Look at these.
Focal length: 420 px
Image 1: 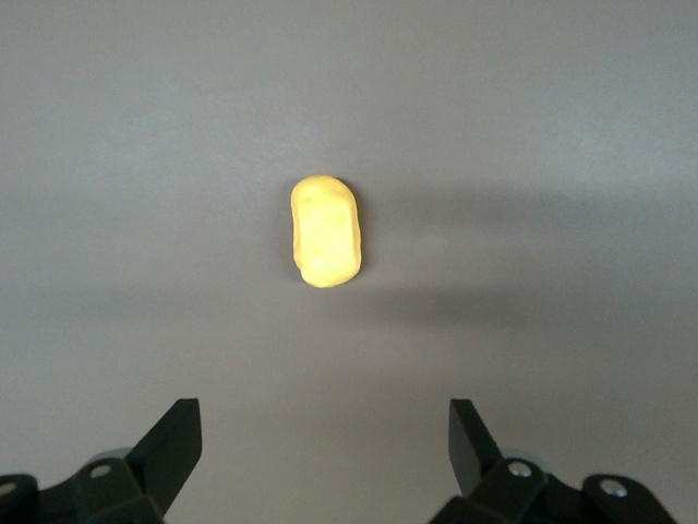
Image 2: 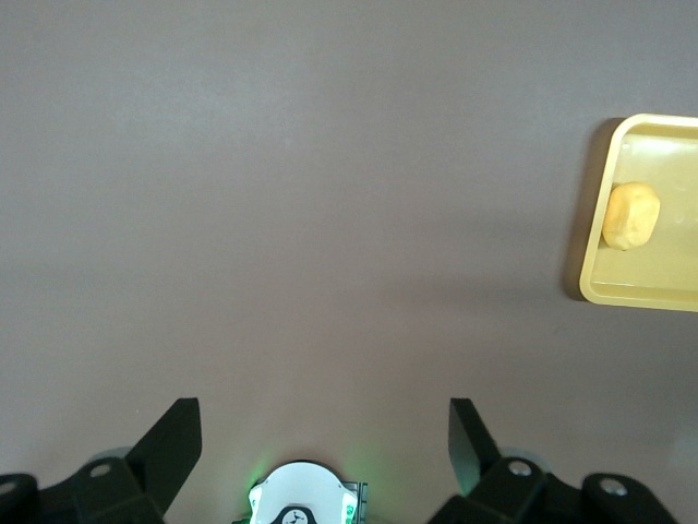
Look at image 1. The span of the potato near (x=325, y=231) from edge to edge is 5.2 cm.
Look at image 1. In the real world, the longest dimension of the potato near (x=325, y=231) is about 8.7 cm.
